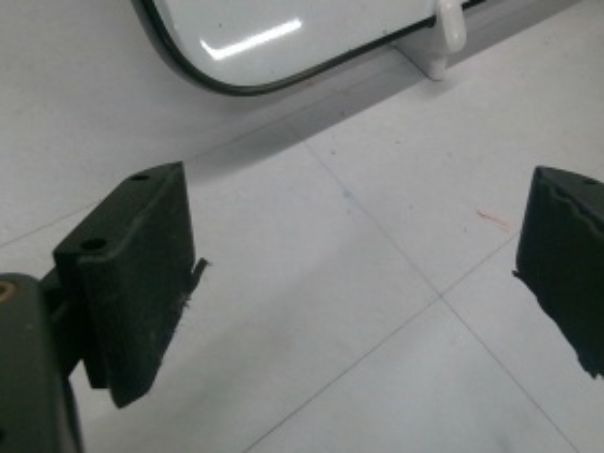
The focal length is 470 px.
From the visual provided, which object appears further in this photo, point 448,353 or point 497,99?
point 497,99

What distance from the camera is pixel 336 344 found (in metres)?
0.146

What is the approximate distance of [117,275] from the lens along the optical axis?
7.3 cm

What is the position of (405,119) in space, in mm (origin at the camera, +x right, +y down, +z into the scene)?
(45, -46, 200)

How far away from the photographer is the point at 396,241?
0.168m

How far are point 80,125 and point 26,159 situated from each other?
22 mm

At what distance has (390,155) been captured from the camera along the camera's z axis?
0.618 ft

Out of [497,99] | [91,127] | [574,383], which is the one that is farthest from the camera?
[497,99]

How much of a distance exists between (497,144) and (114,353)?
177mm

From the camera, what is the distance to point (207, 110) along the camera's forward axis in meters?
0.189

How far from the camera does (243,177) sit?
0.175m

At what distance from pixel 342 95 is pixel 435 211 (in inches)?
2.60

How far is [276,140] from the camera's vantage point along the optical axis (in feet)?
0.608

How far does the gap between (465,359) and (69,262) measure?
0.400 feet

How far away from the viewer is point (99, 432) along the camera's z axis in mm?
126

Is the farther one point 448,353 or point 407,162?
point 407,162

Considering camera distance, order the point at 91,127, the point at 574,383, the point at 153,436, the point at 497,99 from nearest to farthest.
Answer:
the point at 153,436, the point at 574,383, the point at 91,127, the point at 497,99

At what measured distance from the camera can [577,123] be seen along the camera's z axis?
0.700ft

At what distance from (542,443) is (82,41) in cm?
22.7

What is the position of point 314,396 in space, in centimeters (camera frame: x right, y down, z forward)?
(0.4, 5.0, 13.7)

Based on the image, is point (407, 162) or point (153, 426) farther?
point (407, 162)

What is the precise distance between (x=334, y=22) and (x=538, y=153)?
0.347ft

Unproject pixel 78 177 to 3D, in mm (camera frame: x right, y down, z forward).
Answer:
(-77, -17, 166)
